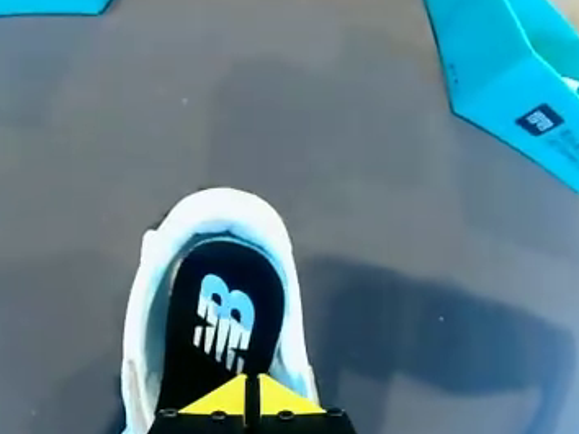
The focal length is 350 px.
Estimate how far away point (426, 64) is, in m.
0.349
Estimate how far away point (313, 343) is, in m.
0.255
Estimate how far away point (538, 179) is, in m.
0.373
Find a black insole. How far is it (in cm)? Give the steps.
Location: (228, 297)
Edge pixels: (167, 320), (279, 332)
Size in pixels = sqrt((279 - 167)^2 + (332 - 320)^2) = 113 px
True size ≈ 5.1 cm
Distance = focal length * true size / size in pixels = 350 * 5.1 / 113 = 15.8 cm
